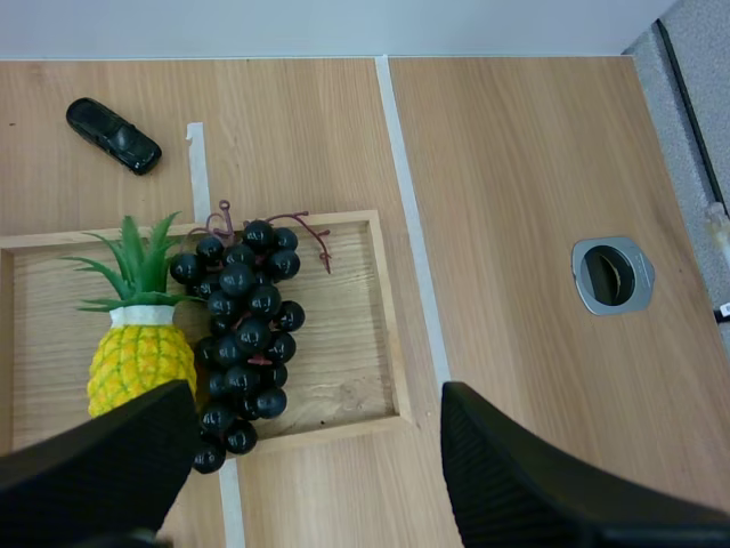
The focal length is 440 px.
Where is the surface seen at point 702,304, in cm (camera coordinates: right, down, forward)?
(31.0, 2.4, 40.6)

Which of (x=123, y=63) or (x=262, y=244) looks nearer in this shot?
(x=262, y=244)

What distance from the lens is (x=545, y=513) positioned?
60 millimetres

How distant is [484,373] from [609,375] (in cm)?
11.5

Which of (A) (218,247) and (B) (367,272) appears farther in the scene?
(B) (367,272)

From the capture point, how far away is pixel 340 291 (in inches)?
13.25

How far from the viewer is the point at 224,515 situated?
296 millimetres

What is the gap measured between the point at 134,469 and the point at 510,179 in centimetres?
37.6

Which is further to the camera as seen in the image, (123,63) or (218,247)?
(123,63)

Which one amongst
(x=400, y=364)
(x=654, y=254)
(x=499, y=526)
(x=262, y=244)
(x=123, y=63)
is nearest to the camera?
(x=499, y=526)

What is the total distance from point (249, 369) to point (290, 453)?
0.282 feet

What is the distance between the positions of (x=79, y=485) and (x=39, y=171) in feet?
1.10

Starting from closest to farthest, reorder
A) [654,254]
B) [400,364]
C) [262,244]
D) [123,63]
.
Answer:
[262,244], [400,364], [123,63], [654,254]

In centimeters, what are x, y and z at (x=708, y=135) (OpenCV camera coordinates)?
(31.6, -13.3, 40.6)

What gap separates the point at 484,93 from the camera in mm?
411

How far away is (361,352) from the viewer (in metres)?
0.33

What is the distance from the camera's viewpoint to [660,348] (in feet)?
1.27

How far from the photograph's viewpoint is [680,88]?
421 millimetres

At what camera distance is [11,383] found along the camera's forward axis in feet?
0.92

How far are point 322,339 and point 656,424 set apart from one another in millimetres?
292

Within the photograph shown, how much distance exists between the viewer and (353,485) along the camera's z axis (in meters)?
0.32

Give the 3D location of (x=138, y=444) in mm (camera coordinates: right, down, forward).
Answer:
(-47, 34, 90)

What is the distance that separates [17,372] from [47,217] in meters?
0.11
